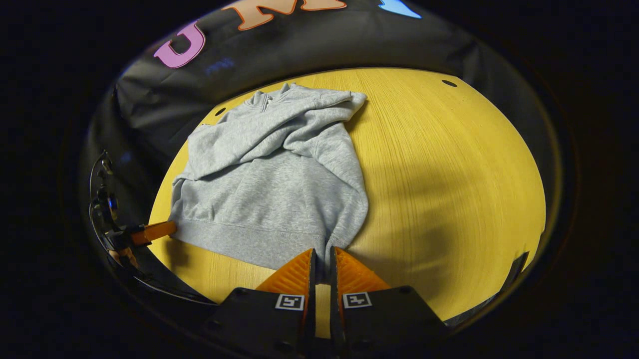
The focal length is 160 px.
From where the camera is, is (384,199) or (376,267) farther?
(384,199)

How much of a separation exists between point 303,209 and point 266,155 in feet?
0.412

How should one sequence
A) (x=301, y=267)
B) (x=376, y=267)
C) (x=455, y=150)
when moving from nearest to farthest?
1. (x=301, y=267)
2. (x=376, y=267)
3. (x=455, y=150)

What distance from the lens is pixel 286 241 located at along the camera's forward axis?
0.175m

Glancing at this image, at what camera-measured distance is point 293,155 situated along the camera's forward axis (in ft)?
0.800

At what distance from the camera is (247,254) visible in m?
0.175

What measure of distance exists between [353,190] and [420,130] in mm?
171

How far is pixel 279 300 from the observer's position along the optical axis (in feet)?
0.200

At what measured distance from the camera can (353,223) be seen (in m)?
0.170

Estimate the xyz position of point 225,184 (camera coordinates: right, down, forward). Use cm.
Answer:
(-16.5, 0.2, 24.7)

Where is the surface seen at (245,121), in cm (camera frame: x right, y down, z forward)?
(-14.6, -13.7, 26.8)

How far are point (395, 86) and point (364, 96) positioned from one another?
0.141 metres

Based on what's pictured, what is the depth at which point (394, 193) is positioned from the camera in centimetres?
18.1

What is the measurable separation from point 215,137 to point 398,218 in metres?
0.388

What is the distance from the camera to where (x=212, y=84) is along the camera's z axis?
0.396 m

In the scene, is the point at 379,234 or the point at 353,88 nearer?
the point at 379,234

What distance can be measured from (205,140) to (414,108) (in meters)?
0.455

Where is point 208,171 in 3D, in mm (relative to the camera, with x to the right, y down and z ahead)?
(-221, -27, 260)

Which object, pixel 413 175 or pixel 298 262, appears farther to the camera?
pixel 413 175

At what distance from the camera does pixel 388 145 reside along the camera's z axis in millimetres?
220

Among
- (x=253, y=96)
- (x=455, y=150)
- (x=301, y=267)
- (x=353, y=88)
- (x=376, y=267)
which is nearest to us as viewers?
(x=301, y=267)

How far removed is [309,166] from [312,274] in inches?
6.25

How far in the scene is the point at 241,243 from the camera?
7.24 inches
